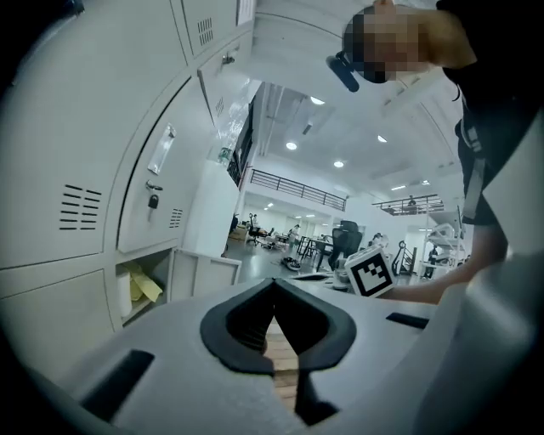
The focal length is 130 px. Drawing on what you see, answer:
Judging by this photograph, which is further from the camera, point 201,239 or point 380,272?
point 201,239

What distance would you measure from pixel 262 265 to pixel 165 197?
2488mm

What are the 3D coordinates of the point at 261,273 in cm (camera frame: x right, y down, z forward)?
(-19.1, 101.3, 215.9)

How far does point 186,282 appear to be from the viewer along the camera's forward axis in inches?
16.64

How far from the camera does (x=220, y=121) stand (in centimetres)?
45.7

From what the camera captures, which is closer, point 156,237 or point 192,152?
point 156,237

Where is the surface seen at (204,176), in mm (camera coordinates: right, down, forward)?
(-276, -164, 475)

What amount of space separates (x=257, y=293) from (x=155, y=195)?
266 millimetres

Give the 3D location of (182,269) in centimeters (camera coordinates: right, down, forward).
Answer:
(-34.6, 20.7, 41.5)

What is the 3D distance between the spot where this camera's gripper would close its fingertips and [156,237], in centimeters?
35.6

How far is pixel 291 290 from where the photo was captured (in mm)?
84

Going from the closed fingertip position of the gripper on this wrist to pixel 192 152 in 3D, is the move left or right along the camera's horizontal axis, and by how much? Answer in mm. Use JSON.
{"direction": "left", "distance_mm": 263}

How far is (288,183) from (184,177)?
17.899ft

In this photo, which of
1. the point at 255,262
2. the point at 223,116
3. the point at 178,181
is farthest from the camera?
the point at 255,262

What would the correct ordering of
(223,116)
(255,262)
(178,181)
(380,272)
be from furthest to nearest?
(255,262), (223,116), (178,181), (380,272)

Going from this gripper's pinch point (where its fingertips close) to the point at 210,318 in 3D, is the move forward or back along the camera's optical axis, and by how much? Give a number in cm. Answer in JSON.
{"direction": "back", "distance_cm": 5.9}

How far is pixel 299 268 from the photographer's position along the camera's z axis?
2.686 m

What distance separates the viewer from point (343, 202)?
18.112 ft

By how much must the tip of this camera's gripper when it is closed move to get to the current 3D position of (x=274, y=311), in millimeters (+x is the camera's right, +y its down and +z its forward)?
(-6, 29, -15)

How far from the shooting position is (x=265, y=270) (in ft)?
7.621

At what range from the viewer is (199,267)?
0.416 metres

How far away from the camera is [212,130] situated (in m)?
0.419

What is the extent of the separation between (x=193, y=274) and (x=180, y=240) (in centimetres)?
14.2

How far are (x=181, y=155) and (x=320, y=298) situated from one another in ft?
1.400

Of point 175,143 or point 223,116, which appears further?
point 223,116

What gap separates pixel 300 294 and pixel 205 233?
550 millimetres

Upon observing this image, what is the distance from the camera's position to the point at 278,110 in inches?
146.57
